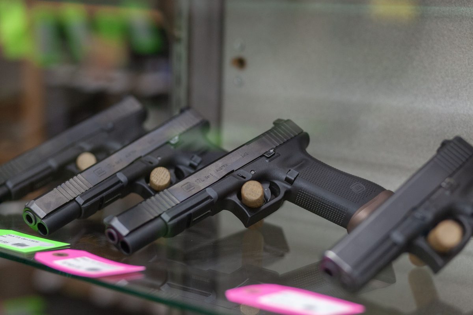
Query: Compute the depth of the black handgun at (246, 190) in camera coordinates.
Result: 67.8 centimeters from the camera.
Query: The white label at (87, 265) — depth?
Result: That's 60.4 centimeters.
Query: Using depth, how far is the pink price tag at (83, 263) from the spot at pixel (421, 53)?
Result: Looks like 36.5 centimeters.
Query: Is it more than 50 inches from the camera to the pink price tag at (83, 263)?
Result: no
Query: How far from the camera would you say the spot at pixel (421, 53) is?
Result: 73.4 centimeters.
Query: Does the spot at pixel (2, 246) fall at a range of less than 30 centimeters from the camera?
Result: no
